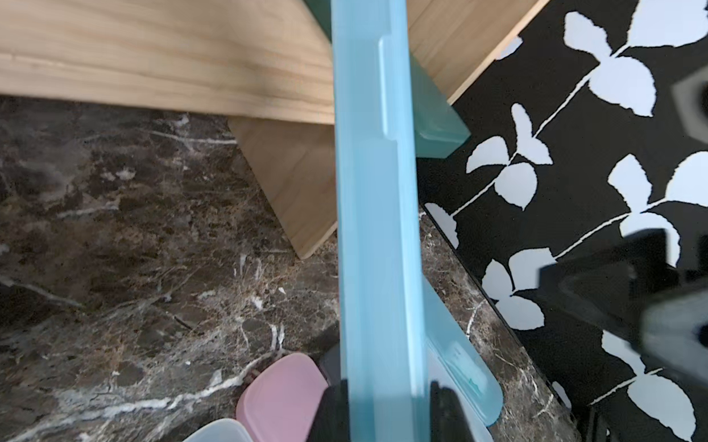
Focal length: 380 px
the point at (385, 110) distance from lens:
0.083m
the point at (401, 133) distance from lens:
0.083m
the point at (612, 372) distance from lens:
0.629m
